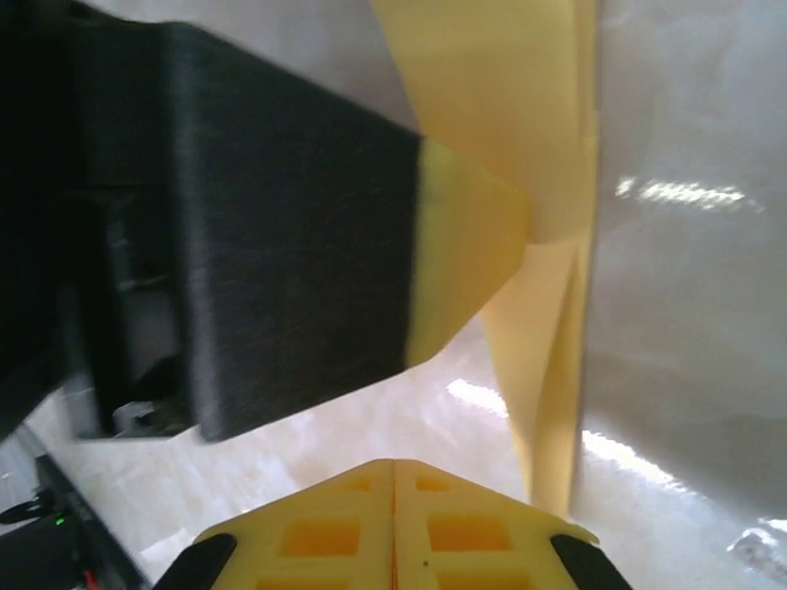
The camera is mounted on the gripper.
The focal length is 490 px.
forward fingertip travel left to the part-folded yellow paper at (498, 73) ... 0.05 m
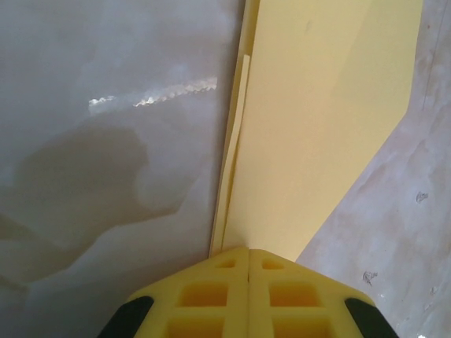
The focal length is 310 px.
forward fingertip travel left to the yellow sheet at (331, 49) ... 0.04 m
